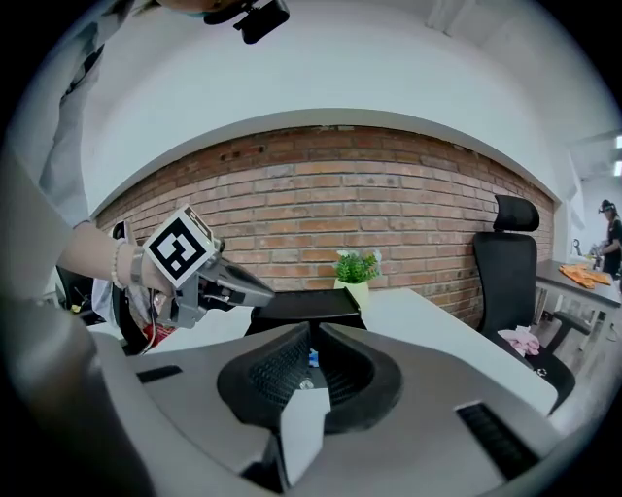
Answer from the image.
Operator: I want the one farther from the camera, the container at pixel (311, 306) or the spot at (399, 175).
Robot: Comparing how far the container at pixel (311, 306) and the spot at (399, 175) are from the camera, the farther is the spot at (399, 175).
Operator: Could you estimate how far the spot at (442, 196) is from the camera, in centimeters?
Robot: The spot at (442, 196) lies at roughly 52.7 centimetres from the camera.
Operator: I want to know how far the spot at (322, 230) is from the camera. (in centimeters)
Robot: Seen from the camera, the spot at (322, 230) lies at a depth of 57.7 centimetres.
